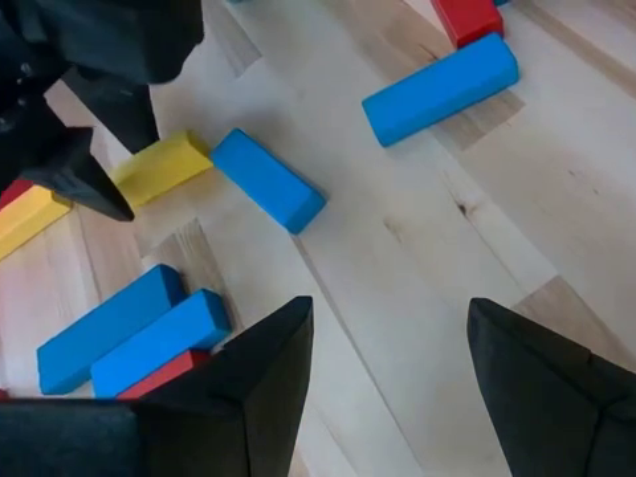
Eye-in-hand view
### If your eyes travel up the frame, which of the blue block at (476, 72) or the yellow block at (37, 207) is the final one they meet?
A: the yellow block
B: the blue block
B: the blue block

### Suppose each object is pasted where the other one was. Is the yellow block at (37, 207) now to the left or right of the blue block at (476, 72)?
A: left
B: right
B: right

### Hooking the yellow block at (37, 207) and towing it leftward across the picture would take it which way, toward the centre or away from the centre?
A: toward the centre
B: away from the centre
B: away from the centre

### Where should a highlight box go to cover the blue block at (476, 72), left or right?
A: right
B: left
A: right

